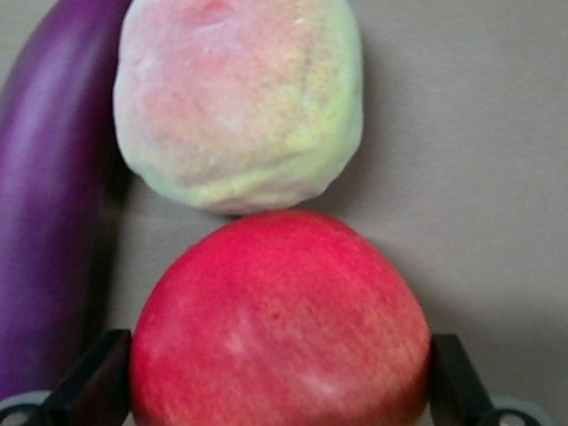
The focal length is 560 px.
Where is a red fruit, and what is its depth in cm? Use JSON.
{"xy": [279, 353], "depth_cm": 12.3}
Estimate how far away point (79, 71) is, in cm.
17.5
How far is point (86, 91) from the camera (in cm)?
17.6
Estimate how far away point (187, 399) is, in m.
0.123
